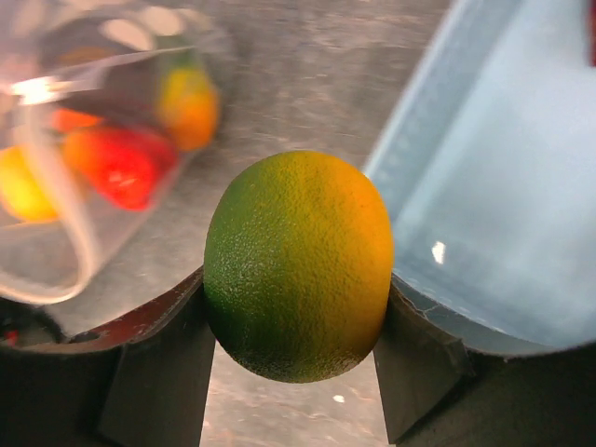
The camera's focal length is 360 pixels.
The span of the green-orange fruit near (298, 251) from edge to edge is 0.056 m.
Measured from the camera, the green-orange fruit near (298, 251) is 0.096 m away.
